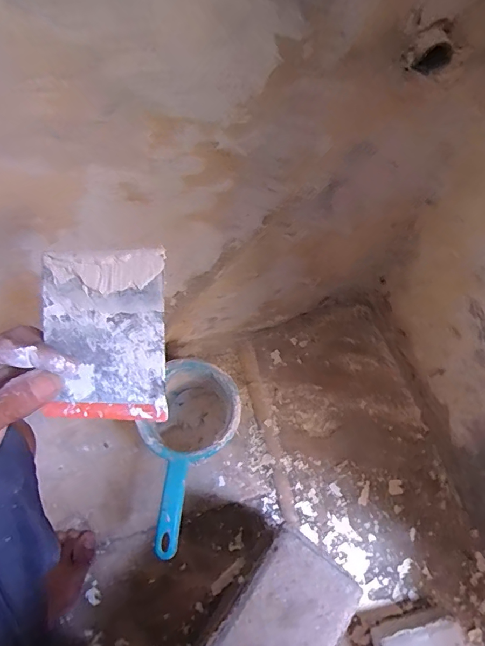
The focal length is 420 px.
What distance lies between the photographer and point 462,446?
594 mm

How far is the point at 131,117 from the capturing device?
325 mm

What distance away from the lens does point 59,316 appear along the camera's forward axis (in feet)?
0.86

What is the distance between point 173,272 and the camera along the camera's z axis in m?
0.53

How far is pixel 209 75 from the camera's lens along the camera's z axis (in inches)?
12.12

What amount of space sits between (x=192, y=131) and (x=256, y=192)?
0.11 meters

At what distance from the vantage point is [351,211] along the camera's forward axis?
506mm

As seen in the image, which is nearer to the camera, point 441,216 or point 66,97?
point 66,97

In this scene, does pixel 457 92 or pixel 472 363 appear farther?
pixel 472 363

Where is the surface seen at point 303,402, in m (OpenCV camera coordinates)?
(0.102, 0.133, 0.706)

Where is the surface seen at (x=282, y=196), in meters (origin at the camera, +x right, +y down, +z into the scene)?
(0.042, -0.133, 0.445)

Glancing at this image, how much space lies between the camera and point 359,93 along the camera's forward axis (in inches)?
13.73

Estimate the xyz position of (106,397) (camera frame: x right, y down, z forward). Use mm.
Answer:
(-84, 46, 261)

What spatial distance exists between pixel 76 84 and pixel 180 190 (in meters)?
0.13

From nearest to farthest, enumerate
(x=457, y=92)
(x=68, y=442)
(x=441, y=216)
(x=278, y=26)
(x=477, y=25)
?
(x=278, y=26) < (x=477, y=25) < (x=457, y=92) < (x=441, y=216) < (x=68, y=442)

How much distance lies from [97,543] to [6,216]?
0.51 metres

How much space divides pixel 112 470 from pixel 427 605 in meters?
0.50

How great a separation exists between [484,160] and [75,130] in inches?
14.36

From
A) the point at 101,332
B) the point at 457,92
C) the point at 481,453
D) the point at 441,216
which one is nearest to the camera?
the point at 101,332

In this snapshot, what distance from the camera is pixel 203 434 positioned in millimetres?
705

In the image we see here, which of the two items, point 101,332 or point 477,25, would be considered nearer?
point 101,332

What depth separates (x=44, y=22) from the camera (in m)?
0.26

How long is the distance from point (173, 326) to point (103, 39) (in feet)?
1.39
